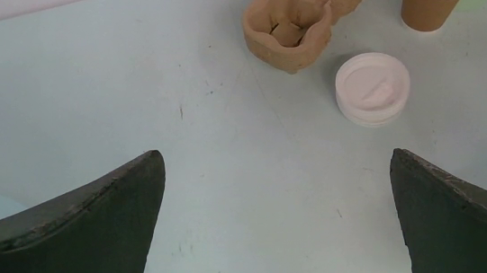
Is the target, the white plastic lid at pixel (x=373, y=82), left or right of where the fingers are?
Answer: right
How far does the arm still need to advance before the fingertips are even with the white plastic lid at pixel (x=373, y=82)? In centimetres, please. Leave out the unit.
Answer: 26.9
